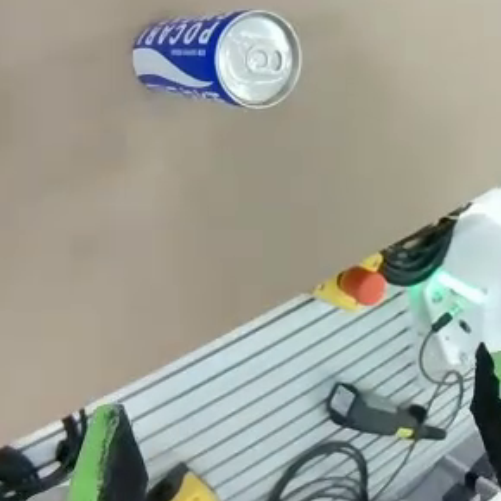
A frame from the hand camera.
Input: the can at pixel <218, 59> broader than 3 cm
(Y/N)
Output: Y
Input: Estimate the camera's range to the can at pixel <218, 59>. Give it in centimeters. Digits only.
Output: 30.8
